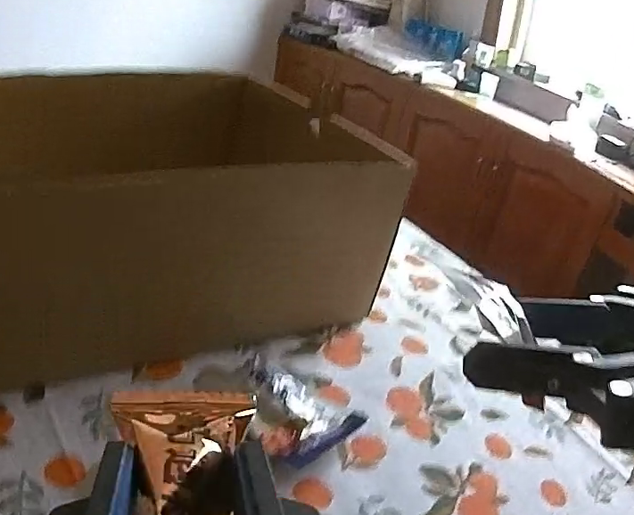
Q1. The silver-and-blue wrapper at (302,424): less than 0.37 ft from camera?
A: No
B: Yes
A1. A: No

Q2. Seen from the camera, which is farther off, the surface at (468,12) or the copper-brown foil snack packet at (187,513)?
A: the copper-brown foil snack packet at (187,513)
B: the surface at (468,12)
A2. B: the surface at (468,12)

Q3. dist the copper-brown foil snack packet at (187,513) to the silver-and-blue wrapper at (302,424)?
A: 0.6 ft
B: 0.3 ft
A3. A: 0.6 ft

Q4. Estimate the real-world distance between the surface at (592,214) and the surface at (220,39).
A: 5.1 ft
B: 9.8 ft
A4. A: 5.1 ft

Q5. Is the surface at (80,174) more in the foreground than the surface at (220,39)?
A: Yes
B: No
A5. A: Yes

